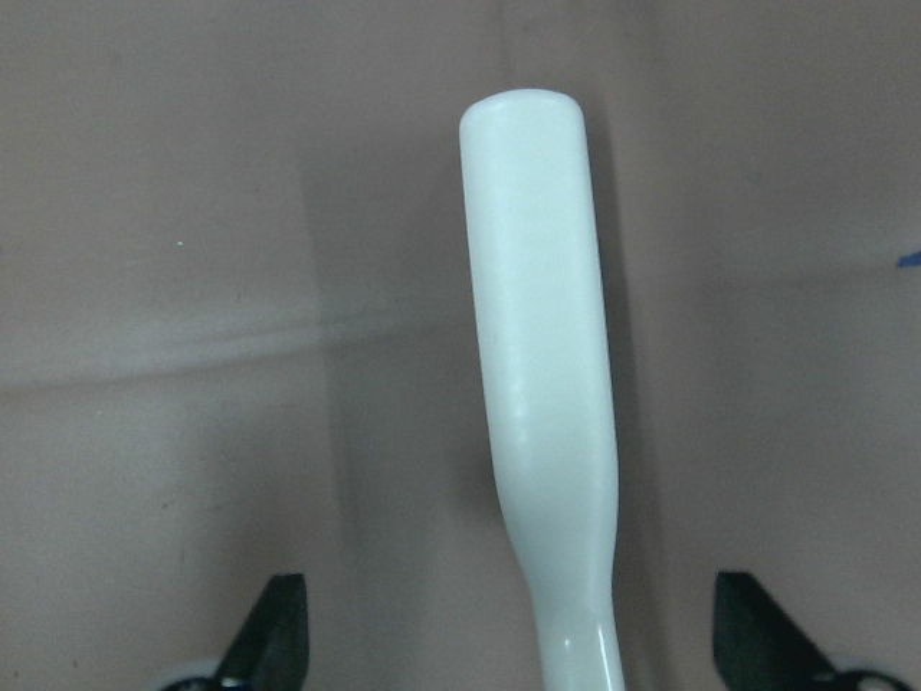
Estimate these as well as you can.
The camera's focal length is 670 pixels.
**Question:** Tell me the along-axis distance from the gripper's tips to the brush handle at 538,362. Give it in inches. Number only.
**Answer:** 1.7

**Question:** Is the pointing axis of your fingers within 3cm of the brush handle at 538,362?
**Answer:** No.

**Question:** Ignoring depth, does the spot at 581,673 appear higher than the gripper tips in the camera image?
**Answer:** No.

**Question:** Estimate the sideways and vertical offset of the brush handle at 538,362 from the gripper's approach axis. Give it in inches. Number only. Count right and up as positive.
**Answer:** (0.4, 1.9)

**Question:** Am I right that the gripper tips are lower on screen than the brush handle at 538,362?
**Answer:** Yes.

